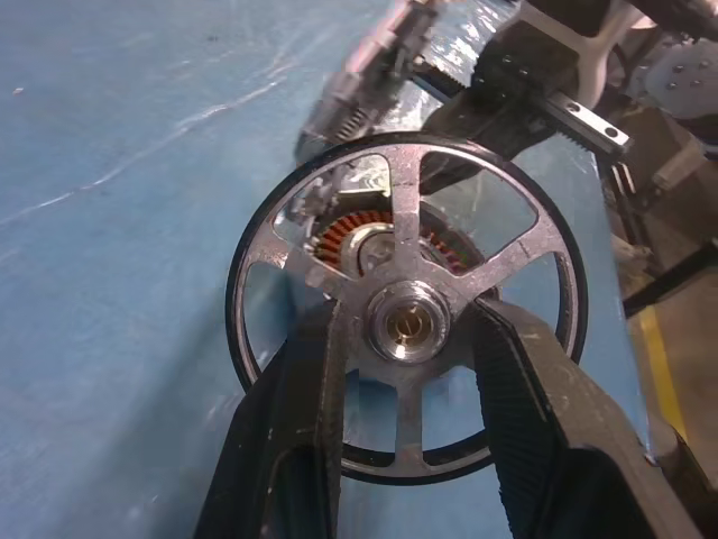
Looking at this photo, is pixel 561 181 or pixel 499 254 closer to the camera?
pixel 499 254

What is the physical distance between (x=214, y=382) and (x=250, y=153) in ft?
0.46

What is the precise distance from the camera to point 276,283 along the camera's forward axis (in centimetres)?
20.2

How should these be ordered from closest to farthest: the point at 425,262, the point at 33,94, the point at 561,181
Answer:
the point at 425,262 < the point at 33,94 < the point at 561,181

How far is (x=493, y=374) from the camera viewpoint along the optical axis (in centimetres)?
7.9

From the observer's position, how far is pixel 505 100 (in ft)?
0.64

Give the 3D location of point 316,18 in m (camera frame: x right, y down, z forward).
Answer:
(-0.041, -0.237, 0.404)

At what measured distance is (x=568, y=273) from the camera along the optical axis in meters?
0.09

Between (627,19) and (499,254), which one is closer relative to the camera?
(499,254)

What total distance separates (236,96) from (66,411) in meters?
0.21

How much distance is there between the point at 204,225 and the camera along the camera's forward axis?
0.21 meters

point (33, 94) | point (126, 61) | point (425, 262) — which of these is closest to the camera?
point (425, 262)

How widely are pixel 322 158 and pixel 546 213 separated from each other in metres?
0.05

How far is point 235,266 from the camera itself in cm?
9.9

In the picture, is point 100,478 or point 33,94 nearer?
point 100,478

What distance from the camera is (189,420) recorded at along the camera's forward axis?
0.15 m

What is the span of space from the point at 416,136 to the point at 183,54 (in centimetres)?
26.0

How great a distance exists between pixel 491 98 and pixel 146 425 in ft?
0.63

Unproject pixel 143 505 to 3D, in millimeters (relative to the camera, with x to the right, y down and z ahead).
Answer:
(-67, 72, 134)

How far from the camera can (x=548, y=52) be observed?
0.623ft

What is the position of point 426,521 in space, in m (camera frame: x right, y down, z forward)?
(0.025, 0.093, 0.163)

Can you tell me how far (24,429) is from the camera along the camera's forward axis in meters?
0.13

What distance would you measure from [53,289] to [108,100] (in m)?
0.12
